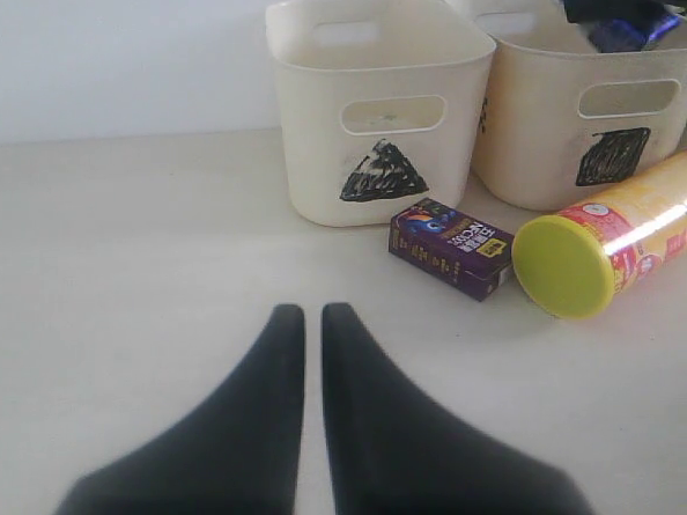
Q: Suppose the image is mirrored so that its top and bottom trade places. Is the purple carton at (x=459, y=249) then on the left or right side?
A: right
Q: If the camera pans left, will the yellow tube drift toward the middle of the frame?
A: no
Q: If a hand at the photo's centre retreats from the yellow tube, does it go right or left?
A: left
